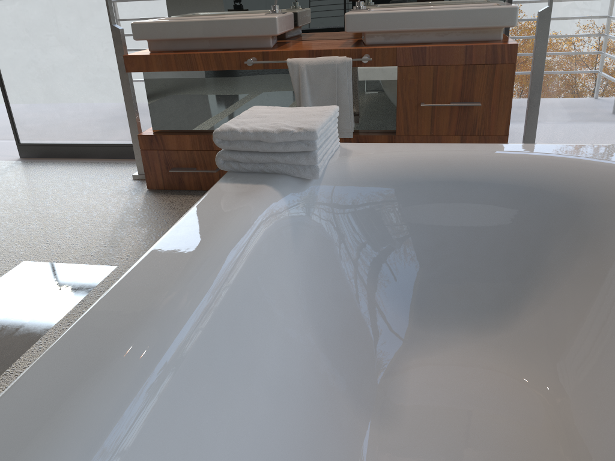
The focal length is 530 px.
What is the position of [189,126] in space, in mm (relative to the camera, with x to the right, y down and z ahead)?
(-614, -514, 2770)

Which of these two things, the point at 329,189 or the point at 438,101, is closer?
the point at 329,189

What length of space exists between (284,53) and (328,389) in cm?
172

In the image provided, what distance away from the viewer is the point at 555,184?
1.45m

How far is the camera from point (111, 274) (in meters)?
2.05

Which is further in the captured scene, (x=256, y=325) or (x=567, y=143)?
(x=567, y=143)

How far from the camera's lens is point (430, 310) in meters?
1.53

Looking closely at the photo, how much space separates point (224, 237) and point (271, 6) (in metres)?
1.85

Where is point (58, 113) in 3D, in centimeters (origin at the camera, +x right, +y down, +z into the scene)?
(-421, -189, 900)

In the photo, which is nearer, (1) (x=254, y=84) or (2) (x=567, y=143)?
(1) (x=254, y=84)

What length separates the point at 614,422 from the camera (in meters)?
1.13

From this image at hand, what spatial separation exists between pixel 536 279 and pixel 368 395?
0.57 metres

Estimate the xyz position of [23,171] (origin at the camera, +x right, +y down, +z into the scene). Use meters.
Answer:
(-1.78, -0.33, 3.34)

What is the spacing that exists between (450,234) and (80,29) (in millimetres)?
5185

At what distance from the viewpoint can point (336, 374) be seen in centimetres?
129

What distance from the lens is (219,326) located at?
0.94 m

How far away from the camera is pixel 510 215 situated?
1.50m

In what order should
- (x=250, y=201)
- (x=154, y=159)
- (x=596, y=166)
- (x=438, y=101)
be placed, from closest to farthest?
(x=250, y=201), (x=596, y=166), (x=438, y=101), (x=154, y=159)

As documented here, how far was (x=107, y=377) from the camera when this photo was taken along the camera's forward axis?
724 millimetres

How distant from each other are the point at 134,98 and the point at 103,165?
0.65 meters

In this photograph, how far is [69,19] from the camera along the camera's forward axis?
216 inches

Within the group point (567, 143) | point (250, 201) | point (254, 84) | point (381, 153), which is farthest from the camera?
point (567, 143)

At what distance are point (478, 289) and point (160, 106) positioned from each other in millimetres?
1928
